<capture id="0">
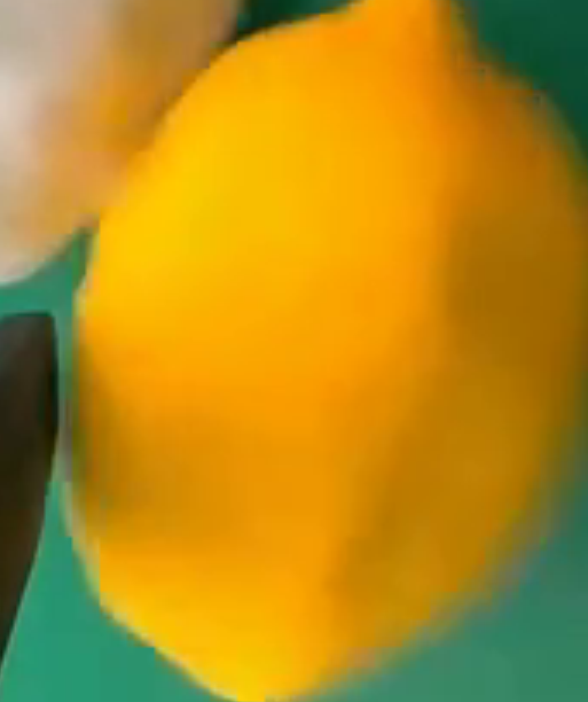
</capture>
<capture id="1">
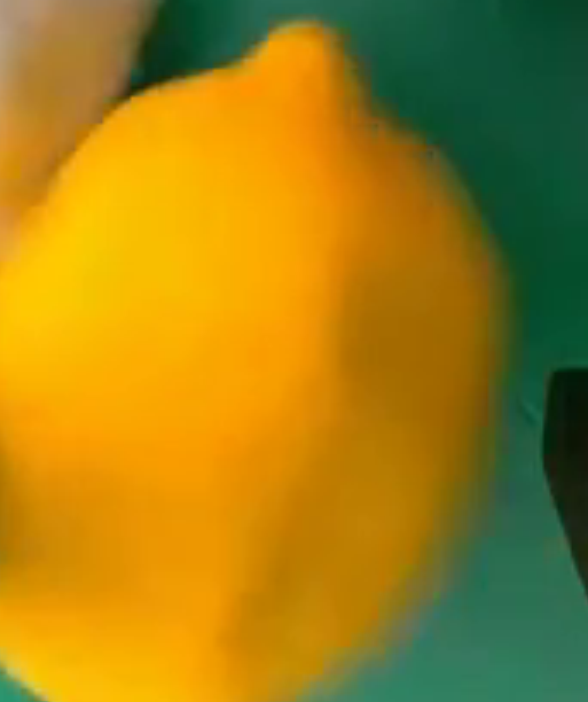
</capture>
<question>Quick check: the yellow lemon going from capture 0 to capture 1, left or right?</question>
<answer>left</answer>
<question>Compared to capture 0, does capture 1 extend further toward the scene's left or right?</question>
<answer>right</answer>
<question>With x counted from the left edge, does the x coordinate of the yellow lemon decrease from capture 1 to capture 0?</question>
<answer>no</answer>
